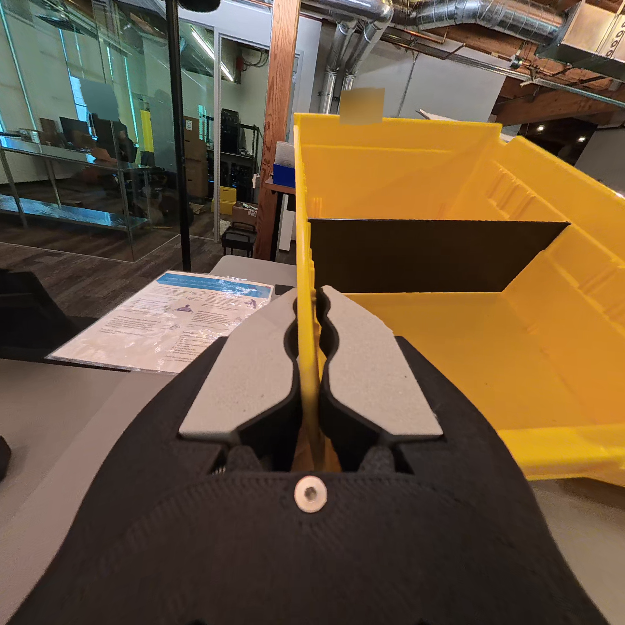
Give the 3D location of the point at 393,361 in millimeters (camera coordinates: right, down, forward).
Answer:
(26, 15, 83)

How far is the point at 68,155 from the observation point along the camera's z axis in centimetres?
315.5

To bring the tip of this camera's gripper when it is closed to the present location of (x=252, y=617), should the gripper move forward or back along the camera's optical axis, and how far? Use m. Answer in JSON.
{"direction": "back", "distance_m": 0.106}

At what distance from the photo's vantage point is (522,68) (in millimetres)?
3036

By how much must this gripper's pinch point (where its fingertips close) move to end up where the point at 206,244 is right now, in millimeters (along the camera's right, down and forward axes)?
(-1563, -990, 3724)

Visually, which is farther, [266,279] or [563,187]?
[266,279]

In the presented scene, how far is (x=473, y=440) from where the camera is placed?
6.2 centimetres

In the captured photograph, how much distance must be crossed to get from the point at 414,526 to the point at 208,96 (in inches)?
205.62

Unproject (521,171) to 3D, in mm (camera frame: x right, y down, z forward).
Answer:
(188, -127, 235)

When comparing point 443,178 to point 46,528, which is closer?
point 46,528

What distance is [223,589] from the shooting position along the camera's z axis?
0.127ft

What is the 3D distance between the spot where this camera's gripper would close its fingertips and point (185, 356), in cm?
25.6

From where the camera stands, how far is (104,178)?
4.124m

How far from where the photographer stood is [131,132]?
155.23 inches

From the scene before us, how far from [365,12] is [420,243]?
10.290ft

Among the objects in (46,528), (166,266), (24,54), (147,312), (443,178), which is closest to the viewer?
(46,528)

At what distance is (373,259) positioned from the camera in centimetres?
21.2

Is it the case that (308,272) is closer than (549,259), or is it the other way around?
(308,272)

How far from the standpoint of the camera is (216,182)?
12.382 feet

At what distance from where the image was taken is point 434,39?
121.95 inches

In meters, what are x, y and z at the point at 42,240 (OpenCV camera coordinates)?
(-3.086, -0.823, 2.994)

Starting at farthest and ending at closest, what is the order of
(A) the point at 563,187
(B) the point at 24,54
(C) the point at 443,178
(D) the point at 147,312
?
1. (B) the point at 24,54
2. (D) the point at 147,312
3. (C) the point at 443,178
4. (A) the point at 563,187

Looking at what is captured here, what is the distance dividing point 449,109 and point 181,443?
5315 millimetres

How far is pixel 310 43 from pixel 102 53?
9.632 ft

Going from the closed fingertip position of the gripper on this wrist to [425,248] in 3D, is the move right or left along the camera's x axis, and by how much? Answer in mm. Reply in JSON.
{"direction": "right", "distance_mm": 89}

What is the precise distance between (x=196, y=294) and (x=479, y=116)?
17.434ft

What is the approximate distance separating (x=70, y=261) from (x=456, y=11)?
4344 mm
